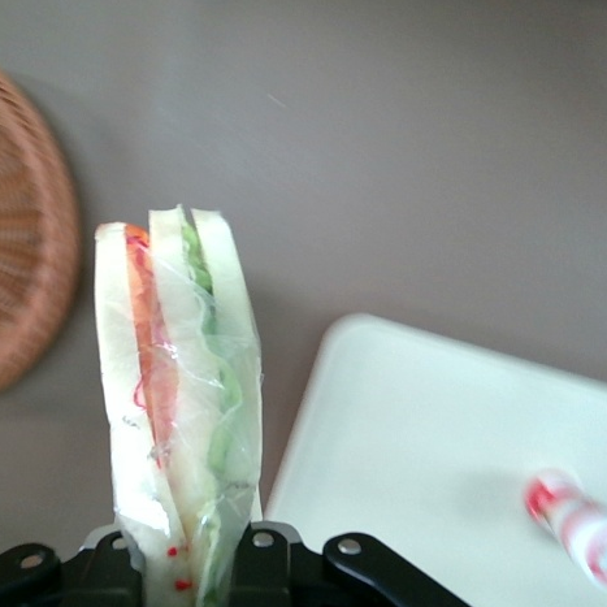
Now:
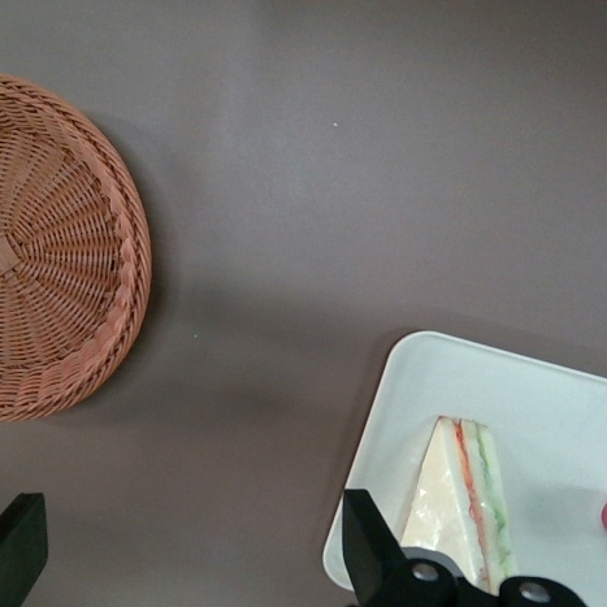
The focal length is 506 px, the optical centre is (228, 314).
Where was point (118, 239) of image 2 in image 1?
[39, 213]
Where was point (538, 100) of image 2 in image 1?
[475, 87]
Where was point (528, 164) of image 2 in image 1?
[464, 150]
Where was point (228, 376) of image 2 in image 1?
hidden
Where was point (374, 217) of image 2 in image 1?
[314, 199]
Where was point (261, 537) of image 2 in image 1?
hidden
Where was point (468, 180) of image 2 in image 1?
[407, 163]
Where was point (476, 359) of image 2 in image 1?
[411, 345]
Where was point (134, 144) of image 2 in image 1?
[59, 110]
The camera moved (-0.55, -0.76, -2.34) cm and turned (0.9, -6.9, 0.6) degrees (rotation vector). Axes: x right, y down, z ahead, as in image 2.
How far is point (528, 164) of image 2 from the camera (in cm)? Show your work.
In image 1: (464, 150)
Lens distortion: small
Without the rotation = (464, 150) rotated by (-0.9, 6.9, -0.6) degrees = (540, 145)
Shift in y = 145 - 164 = -19 px
Pixels from centre = 145 - 314 = -169 px
Depth = (focal length * move down - pixels from centre * move ahead) / shift = (506 * (-0.76) - (-169) * (-2.34)) / (-19) = (-384.56 - 395.46) / (-19) = -780.02 / (-19) = 41.1 cm
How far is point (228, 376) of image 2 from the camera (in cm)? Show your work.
In image 1: hidden, so can't triangulate
Estimated depth: about 47.5 cm
